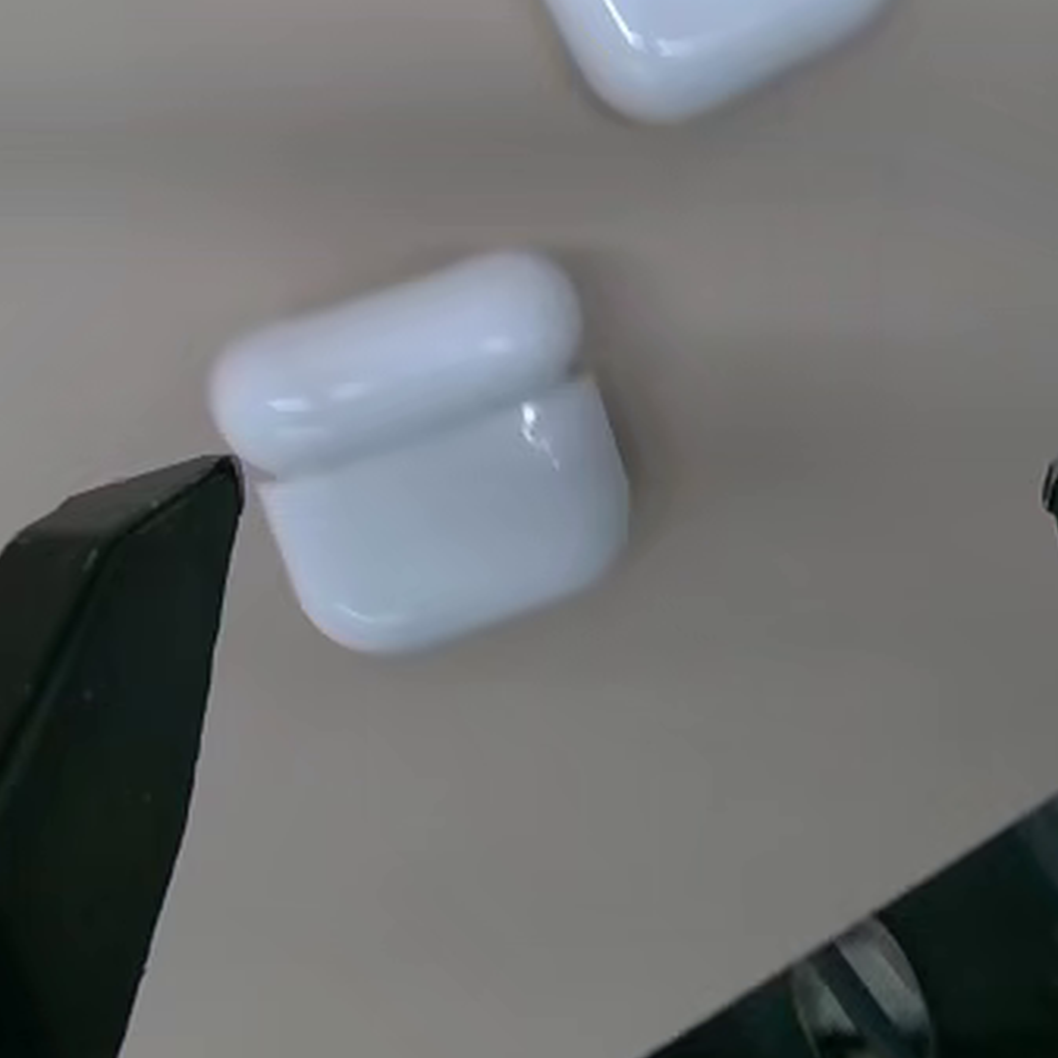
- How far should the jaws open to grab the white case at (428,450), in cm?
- approximately 4.8 cm
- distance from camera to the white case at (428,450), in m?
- approximately 0.167 m
